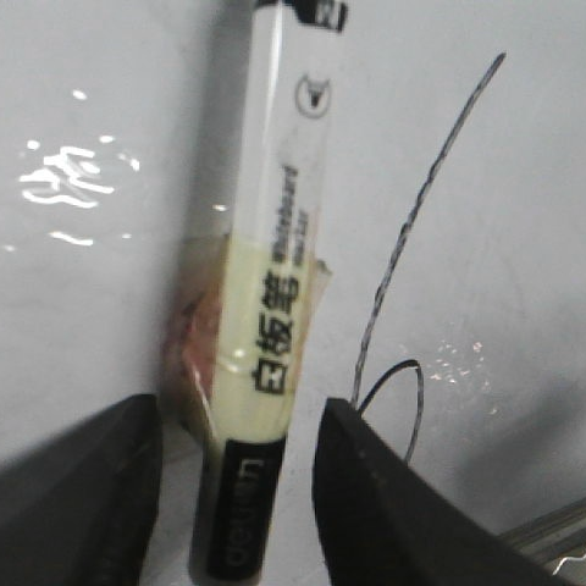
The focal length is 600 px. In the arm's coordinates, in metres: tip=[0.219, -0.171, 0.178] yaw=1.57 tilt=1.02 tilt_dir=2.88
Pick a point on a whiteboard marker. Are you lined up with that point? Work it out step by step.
Whiteboard marker: pixel (271, 318)
Spot straight below the gripper: (237, 439)
Offset right in the image ≈ -0.007 m, after correcting for the viewing angle (in raw pixels, the point is right of the landing spot)
Offset up in the image ≈ 0.012 m
Image right, in the arm's axes = (cos(yaw), sin(yaw)) = (cos(1.57), sin(1.57)) = (0.001, 1.000)
Image up, in the arm's axes = (-sin(yaw), cos(yaw)) = (-1.000, 0.001)
Move = offset right × image right + offset up × image up = -0.007 × (0.001, 1.000) + 0.012 × (-1.000, 0.001) = (-0.012, -0.007) m
New position = tip + move = (0.219, -0.171) + (-0.012, -0.007) = (0.207, -0.178) m
Length of the move = √((-0.012)² + (-0.007)²) = 0.014 m
Lined up (within 0.02 m)? 0.014 < 0.02, so yes
